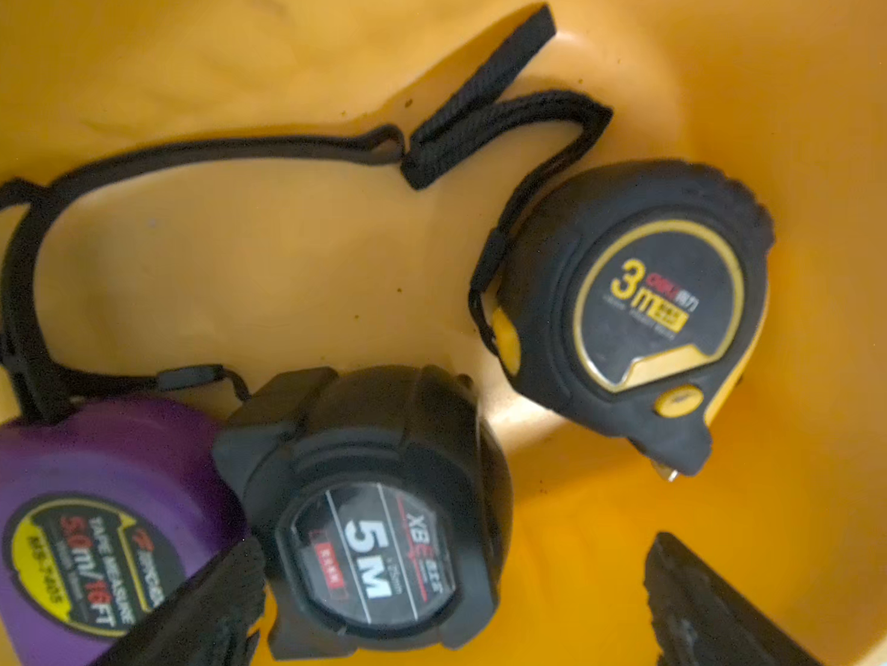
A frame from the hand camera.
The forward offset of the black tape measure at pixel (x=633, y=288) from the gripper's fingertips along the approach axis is 2 centimetres.
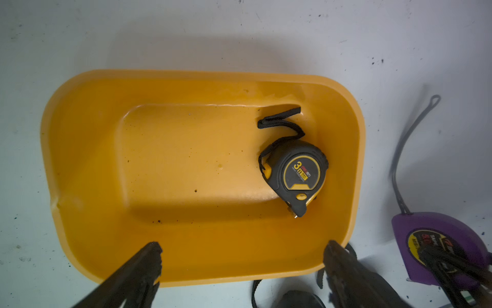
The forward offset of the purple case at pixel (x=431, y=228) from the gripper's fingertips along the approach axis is 7 centimetres.
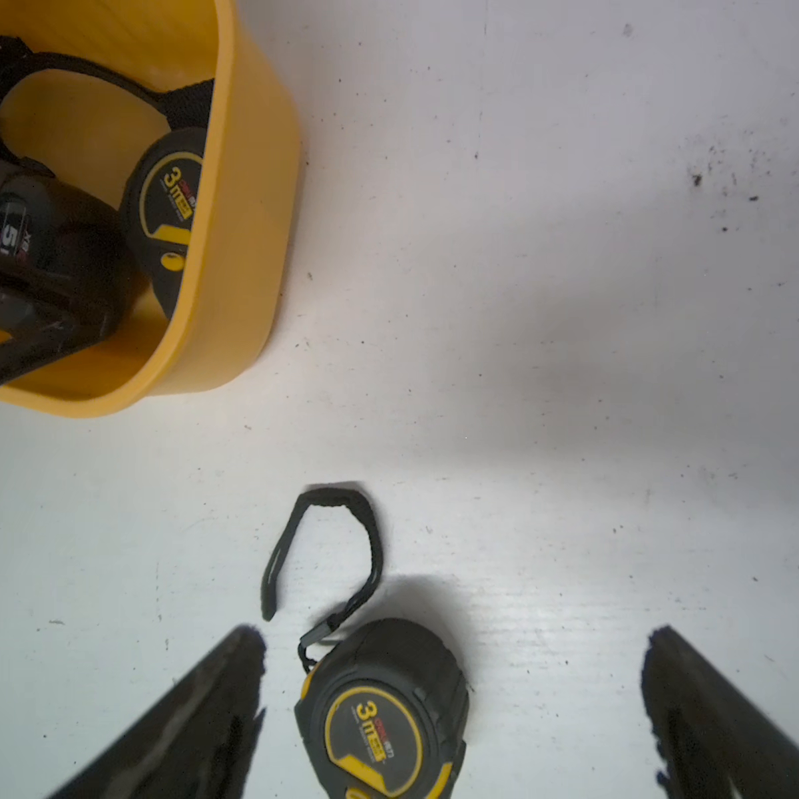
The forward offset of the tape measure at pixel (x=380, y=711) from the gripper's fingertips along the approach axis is 3 centimetres.
